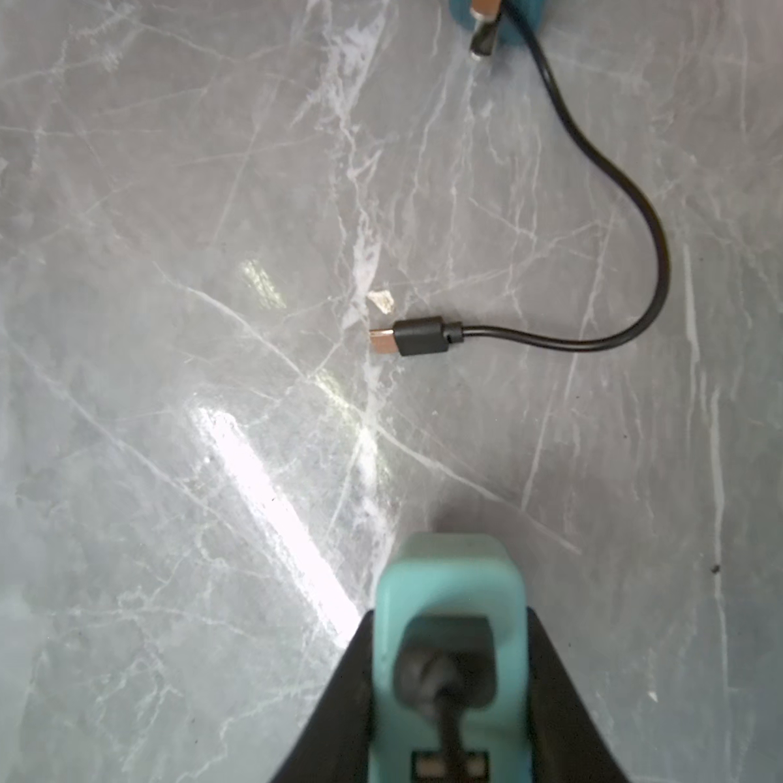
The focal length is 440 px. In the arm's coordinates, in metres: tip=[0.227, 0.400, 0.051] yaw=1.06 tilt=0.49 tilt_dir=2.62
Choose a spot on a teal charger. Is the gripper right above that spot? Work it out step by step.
Teal charger: at (449, 575)
Spot straight below the gripper: (452, 633)
Offset right in the picture ≈ -0.001 m
Offset up in the picture ≈ 0.018 m
Picture right, in the arm's axes = (cos(yaw), sin(yaw)) = (cos(1.06), sin(1.06)) = (0.489, 0.872)
Picture up, in the arm's axes = (-sin(yaw), cos(yaw)) = (-0.872, 0.489)
Move = offset right * picture right + offset up * picture up = -0.001 * (0.489, 0.872) + 0.018 * (-0.872, 0.489) = (-0.016, 0.008) m
Goal = tip + move = (0.227, 0.400) + (-0.016, 0.008) = (0.211, 0.408) m
Distance to move = sqrt((-0.016)^2 + 0.008^2) = 0.018 m
Lined up (within 0.02 m)? 0.018 < 0.02, so yes
